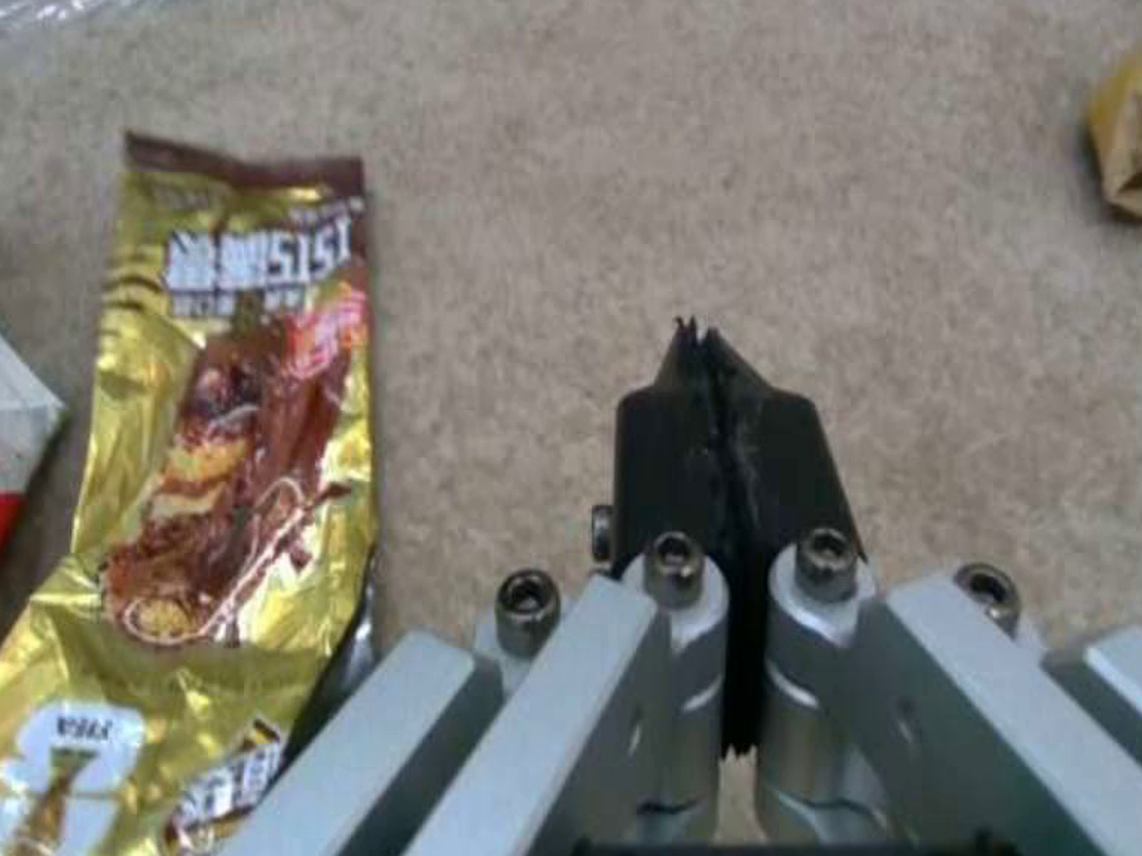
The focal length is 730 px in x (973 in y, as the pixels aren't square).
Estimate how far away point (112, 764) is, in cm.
14.3
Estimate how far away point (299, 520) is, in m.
0.183
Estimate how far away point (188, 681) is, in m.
0.156
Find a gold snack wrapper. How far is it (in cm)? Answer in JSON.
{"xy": [118, 736], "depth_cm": 14.7}
